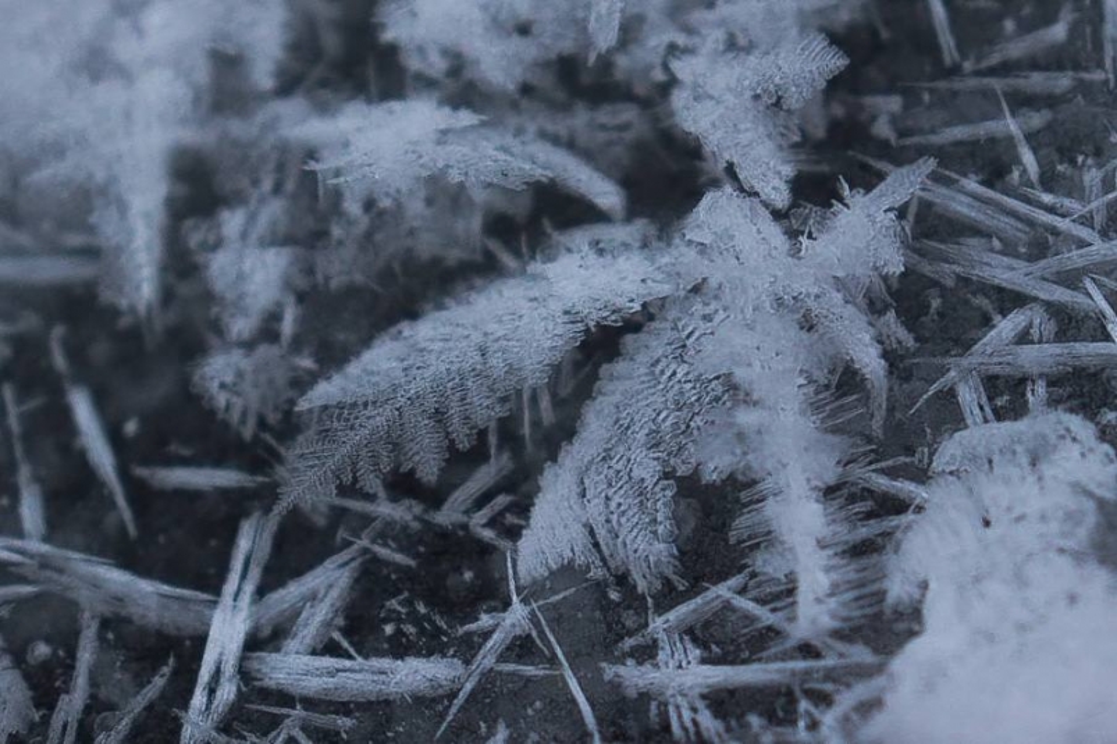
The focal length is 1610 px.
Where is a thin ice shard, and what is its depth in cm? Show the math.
Position in the image: (737, 675)
Opposite edges: (607, 677), (882, 666)
Span in the image = √((882 − 607)² + (677 − 666)²) = 275 px
True span ≈ 1.5 cm
Depth = focal length × true span / span in the image = 1610 × 1.5 / 275 = 8.8 cm
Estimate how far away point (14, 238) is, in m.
0.114
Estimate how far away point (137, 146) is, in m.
0.111
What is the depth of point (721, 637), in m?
0.089
